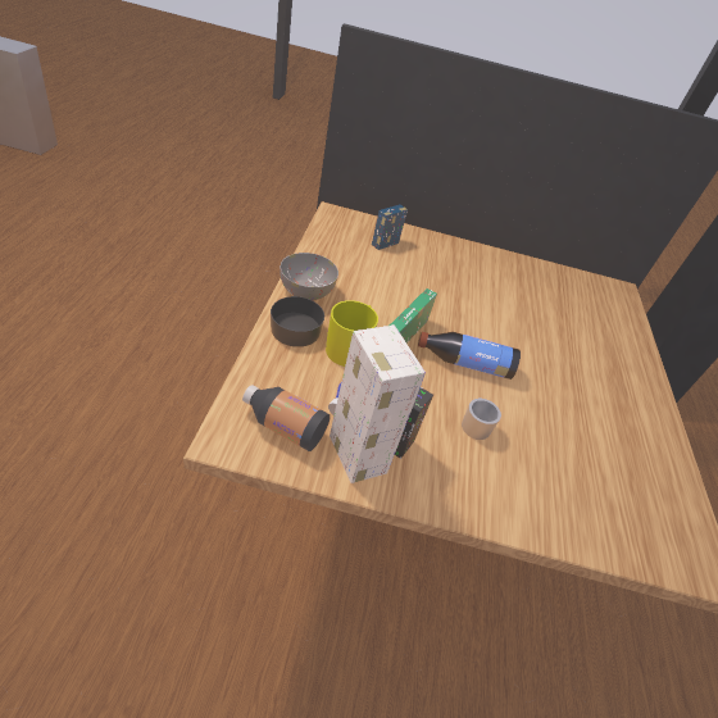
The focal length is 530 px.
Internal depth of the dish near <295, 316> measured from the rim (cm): 3.7
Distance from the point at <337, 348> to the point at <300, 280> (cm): 24.7
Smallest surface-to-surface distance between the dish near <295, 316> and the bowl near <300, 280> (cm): 1.4
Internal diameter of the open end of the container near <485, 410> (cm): 4.6
